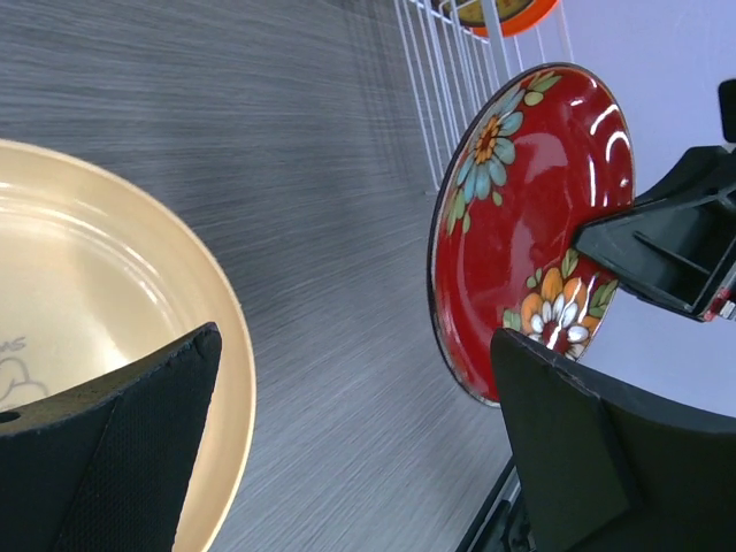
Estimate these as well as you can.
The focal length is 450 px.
the surface at (326,352) ↔ the surface at (590,194) distance - 19 centimetres.
depth to the surface at (651,228) - 24 centimetres.
camera range to the surface at (326,352) - 32 centimetres.
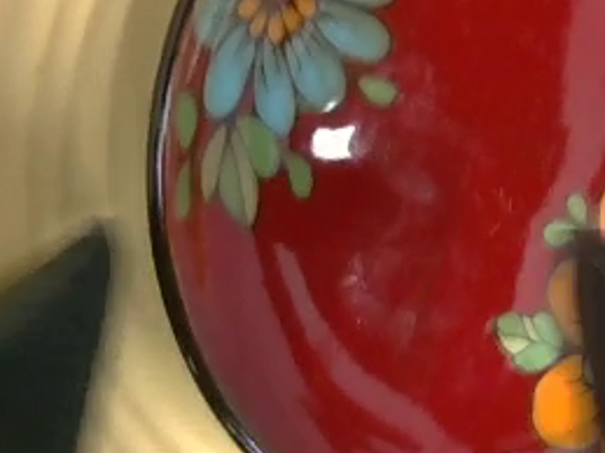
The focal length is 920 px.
the surface at (353,234) ↔ the surface at (388,66) distance - 3 centimetres.
depth to the surface at (388,66) - 17 centimetres.
camera range to the surface at (585,215) - 19 centimetres.
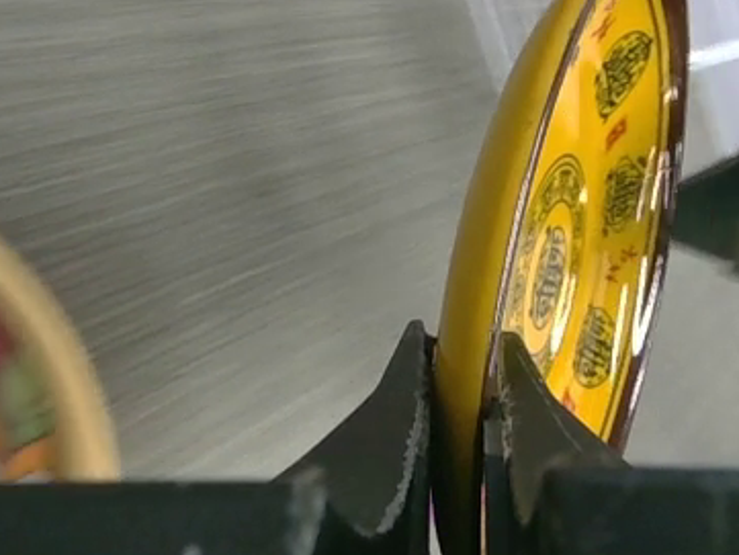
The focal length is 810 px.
the surface at (25,230) ↔ the surface at (246,365) distance - 9 centimetres.
depth to the surface at (246,365) - 31 centimetres.
camera range to the surface at (396,488) - 8 centimetres.
